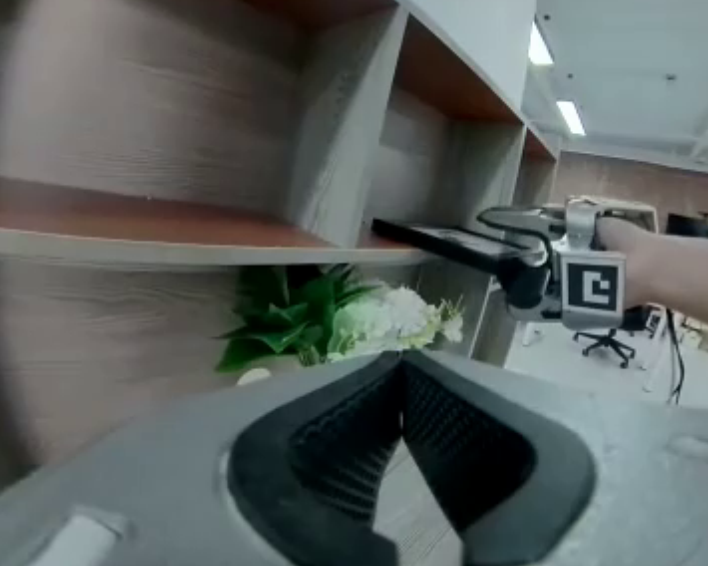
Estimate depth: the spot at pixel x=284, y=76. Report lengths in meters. 0.264 meters from the camera.
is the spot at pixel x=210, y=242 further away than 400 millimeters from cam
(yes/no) No.
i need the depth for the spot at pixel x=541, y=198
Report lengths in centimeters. Roughly 57.9 centimeters from the viewpoint.
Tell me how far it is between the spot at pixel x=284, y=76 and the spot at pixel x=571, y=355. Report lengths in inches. Looks like 132.1 inches.
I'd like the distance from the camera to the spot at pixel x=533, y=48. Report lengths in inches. Estimated at 61.7 inches.
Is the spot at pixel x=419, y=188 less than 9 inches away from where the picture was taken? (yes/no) No.
